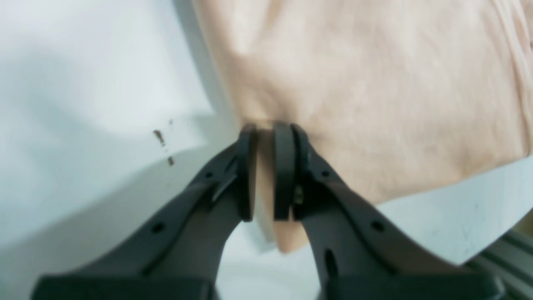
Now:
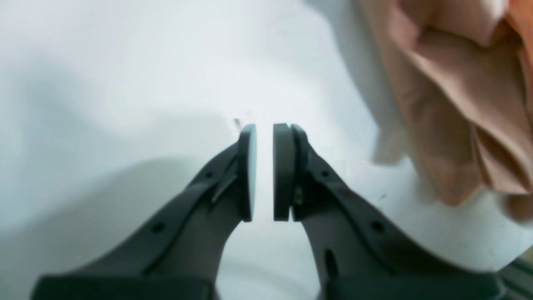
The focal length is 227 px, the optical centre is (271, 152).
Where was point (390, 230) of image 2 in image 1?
on the gripper
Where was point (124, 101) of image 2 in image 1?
[14, 126]
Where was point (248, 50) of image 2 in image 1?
[155, 43]
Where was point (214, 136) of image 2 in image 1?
[133, 154]
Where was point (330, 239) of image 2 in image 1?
on the gripper
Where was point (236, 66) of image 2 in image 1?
[144, 65]
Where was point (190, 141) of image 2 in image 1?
[106, 163]
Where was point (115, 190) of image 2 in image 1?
[31, 231]
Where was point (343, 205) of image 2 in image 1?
on the gripper
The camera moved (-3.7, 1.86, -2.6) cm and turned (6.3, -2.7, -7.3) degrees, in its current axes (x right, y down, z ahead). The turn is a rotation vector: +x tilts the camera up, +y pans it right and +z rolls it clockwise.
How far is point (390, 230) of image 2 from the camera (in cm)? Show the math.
In image 1: it moves with the camera, so can't triangulate
Estimated depth ≈ 6.1 cm
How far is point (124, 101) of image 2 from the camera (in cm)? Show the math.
In image 1: (14, 126)
Lens distortion: too large to triangulate
Estimated depth ≈ 17.1 cm
